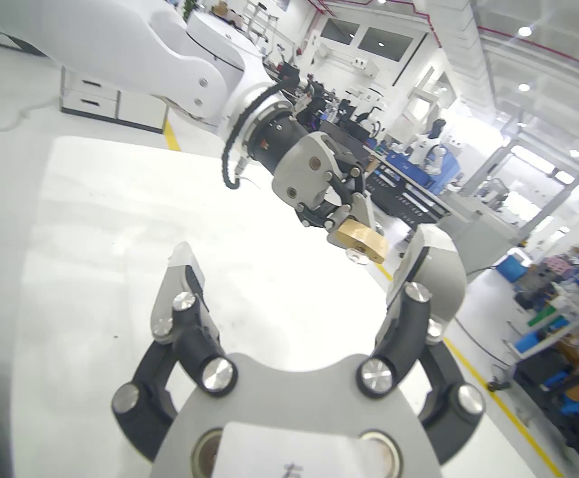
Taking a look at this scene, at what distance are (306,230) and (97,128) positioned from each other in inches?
83.44

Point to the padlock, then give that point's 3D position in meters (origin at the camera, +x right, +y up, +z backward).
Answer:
(362,240), at (0.056, -0.010, -0.178)

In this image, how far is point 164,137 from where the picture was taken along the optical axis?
2083 millimetres

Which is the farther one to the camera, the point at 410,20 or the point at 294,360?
the point at 410,20

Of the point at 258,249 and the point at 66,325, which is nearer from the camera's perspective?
the point at 66,325

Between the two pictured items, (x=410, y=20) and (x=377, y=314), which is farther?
(x=410, y=20)

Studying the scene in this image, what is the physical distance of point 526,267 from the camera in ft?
11.227

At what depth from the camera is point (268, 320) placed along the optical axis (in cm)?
32.9

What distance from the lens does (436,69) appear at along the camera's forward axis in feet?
16.064

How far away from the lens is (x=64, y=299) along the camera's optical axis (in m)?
0.224

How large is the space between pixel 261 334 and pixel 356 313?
213mm

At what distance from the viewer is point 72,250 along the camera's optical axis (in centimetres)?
26.7

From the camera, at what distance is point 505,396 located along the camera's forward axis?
143.3 cm

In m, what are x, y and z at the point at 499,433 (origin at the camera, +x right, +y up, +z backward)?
(0.373, -0.377, -0.347)

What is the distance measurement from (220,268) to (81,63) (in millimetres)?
291

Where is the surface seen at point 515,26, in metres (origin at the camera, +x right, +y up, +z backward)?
(3.447, 3.164, -2.938)

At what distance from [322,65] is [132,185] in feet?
24.150

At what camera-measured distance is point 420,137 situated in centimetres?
282.6
